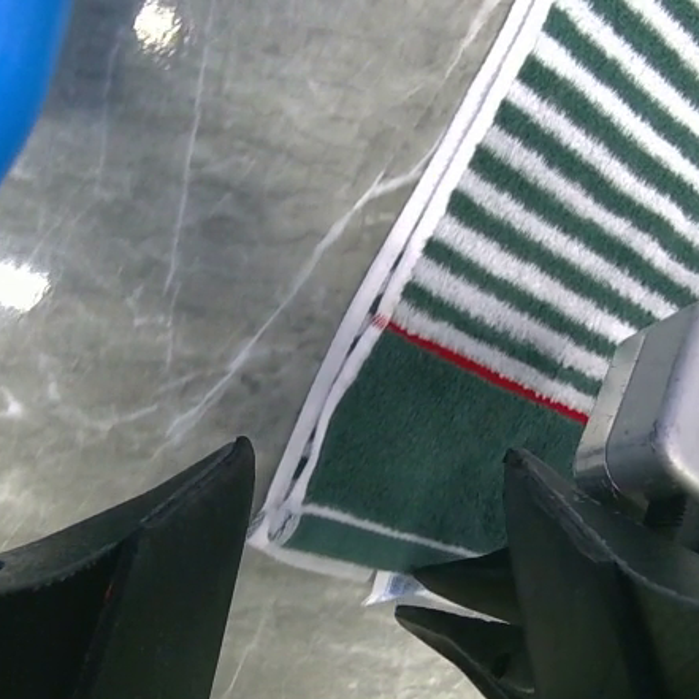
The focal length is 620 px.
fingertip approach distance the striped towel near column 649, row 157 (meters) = 0.14
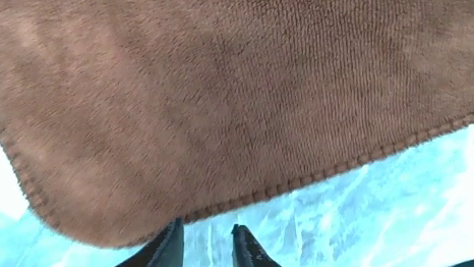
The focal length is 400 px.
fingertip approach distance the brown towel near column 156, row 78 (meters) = 0.02
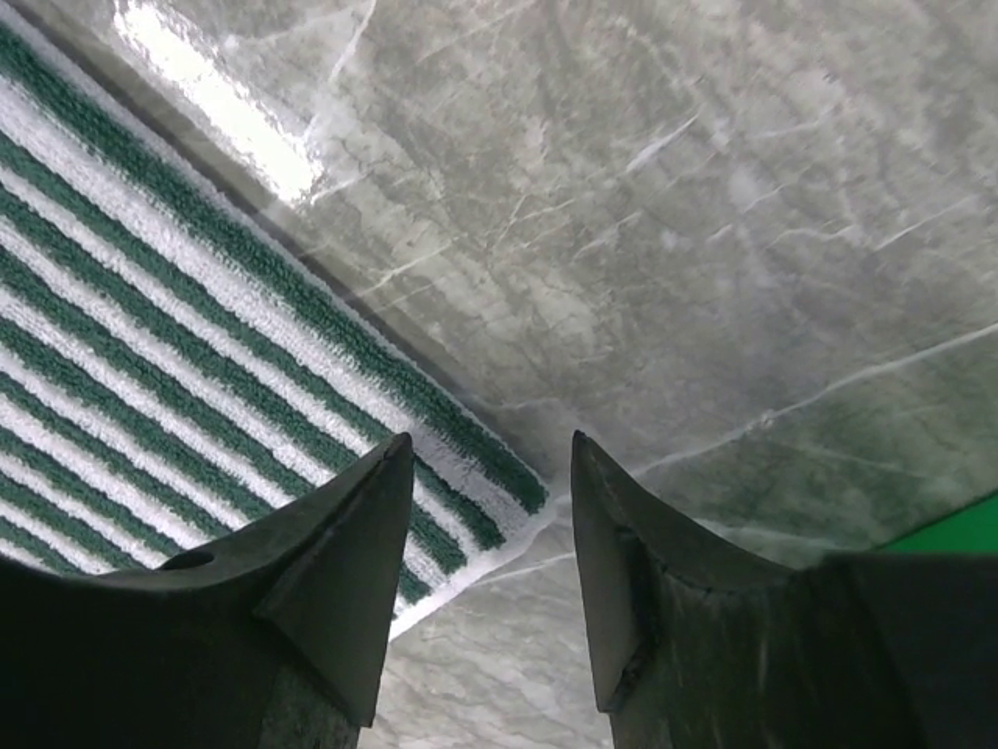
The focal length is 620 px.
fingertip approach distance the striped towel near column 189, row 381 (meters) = 0.02
